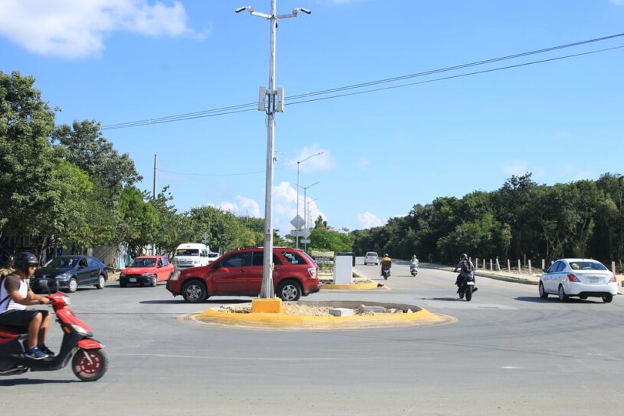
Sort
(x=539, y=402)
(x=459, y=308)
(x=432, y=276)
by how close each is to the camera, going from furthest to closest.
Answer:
(x=432, y=276) > (x=459, y=308) > (x=539, y=402)

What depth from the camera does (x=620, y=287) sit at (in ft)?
119

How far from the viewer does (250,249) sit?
2113 centimetres

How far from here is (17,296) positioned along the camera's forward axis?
8019 millimetres

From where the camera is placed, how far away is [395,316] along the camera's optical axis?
15.9 m

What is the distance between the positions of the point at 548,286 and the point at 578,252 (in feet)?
143

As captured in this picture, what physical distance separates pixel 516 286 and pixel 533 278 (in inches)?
398

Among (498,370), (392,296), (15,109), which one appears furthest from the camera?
(15,109)

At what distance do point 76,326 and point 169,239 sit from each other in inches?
2029

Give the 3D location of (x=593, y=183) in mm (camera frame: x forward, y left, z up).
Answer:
(68507, -28108, 2438)

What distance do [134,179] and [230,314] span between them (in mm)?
43619

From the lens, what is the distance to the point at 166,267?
35383 millimetres

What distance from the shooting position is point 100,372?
850 centimetres

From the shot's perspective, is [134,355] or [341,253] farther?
[341,253]

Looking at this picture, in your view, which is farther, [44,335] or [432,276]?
[432,276]

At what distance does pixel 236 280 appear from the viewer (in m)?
20.9

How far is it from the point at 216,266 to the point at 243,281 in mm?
956

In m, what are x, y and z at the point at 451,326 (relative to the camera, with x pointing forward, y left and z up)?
(15.78, -3.21, -2.73)

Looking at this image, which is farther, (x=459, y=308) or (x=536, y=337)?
(x=459, y=308)

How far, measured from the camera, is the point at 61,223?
3332 centimetres

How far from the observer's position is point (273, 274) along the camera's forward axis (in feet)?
69.0

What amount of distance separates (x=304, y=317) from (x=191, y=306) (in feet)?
19.5

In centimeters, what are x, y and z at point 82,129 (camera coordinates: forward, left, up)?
(5382, 1857, 637)
